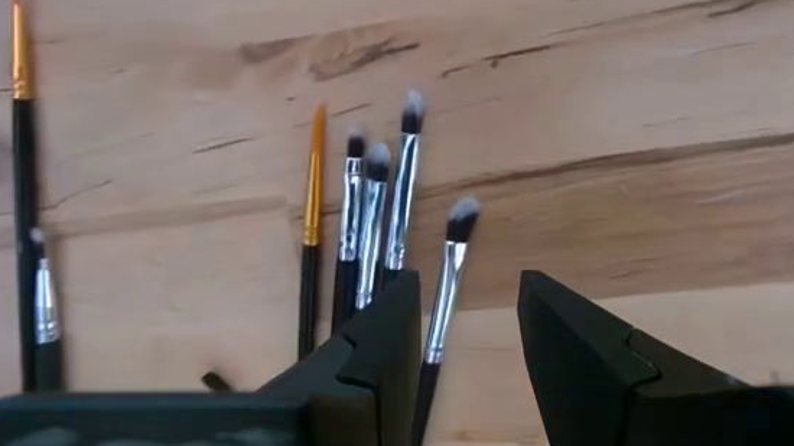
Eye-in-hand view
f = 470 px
To touch the thin dark-handled paintbrush near (462, 215) and then the thin dark paintbrush near (23, 84), should the gripper travel to the right or left? -> Left.
If x runs from the photo's left edge rightward, is the thin dark paintbrush near (23, 84)'s x minus the thin dark-handled paintbrush near (462, 215)'s x negative? -> Yes.
